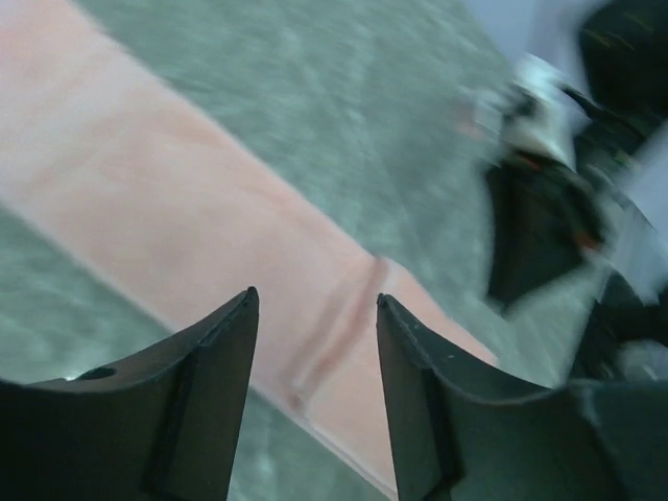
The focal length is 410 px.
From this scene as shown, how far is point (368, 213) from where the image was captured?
0.45 m

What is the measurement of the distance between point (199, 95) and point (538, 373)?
50.7 cm

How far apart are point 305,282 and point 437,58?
1.336 ft

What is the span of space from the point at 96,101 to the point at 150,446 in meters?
0.37

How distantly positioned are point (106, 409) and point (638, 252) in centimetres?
87.2

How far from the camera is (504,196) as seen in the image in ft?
1.06

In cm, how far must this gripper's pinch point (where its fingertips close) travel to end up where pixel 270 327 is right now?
22.5

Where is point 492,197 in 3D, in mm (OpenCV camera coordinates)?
(129, -45, 330)

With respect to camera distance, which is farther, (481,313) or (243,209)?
(481,313)

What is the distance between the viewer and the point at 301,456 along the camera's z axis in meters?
0.34

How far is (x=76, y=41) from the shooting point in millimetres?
350

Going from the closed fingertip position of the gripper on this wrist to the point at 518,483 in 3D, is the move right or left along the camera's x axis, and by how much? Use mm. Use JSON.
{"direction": "right", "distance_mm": 26}

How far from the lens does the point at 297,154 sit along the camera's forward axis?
1.404 feet

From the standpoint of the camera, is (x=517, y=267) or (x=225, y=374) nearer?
(x=225, y=374)

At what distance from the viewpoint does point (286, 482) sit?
1.096ft

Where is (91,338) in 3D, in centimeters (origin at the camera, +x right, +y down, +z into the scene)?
(-17.7, 6.3, 29.8)

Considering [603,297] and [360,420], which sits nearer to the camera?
[360,420]

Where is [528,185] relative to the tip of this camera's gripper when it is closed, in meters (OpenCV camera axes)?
(0.151, -0.068, 0.152)

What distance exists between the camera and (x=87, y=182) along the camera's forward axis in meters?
0.32

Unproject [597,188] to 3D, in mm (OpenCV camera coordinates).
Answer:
(184, -45, 281)

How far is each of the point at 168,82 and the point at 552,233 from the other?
0.36 m

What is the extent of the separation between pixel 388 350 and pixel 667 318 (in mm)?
621

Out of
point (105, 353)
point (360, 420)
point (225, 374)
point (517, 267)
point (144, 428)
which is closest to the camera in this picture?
point (144, 428)

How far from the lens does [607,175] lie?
0.950ft

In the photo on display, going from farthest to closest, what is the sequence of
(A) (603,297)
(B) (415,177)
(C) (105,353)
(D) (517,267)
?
1. (A) (603,297)
2. (B) (415,177)
3. (D) (517,267)
4. (C) (105,353)

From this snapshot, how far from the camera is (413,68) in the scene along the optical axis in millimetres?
556

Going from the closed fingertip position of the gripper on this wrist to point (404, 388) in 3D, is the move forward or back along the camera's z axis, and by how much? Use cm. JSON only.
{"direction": "back", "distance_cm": 5.9}
